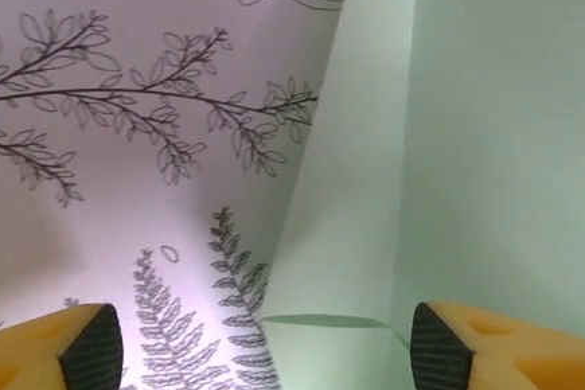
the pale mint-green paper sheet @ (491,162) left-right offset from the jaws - 0.051 m to the right
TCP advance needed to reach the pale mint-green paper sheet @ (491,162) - 0.034 m
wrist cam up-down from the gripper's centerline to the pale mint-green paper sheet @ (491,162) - 0.015 m up
